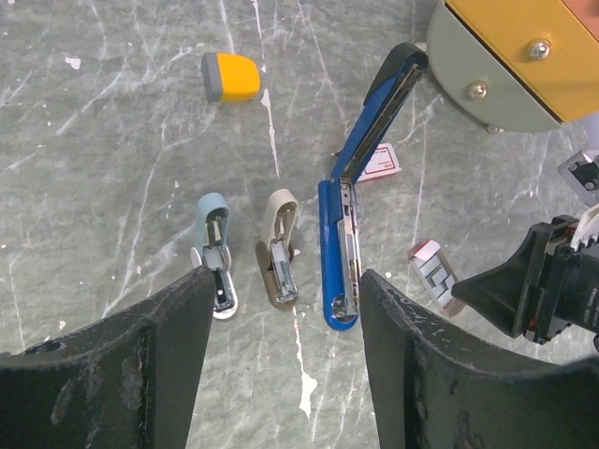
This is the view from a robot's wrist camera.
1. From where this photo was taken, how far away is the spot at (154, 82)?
approximately 37.7cm
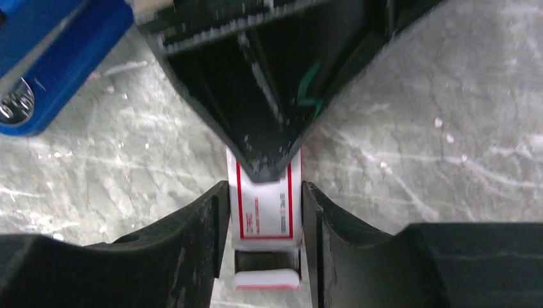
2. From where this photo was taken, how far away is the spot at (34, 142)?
approximately 15.7cm
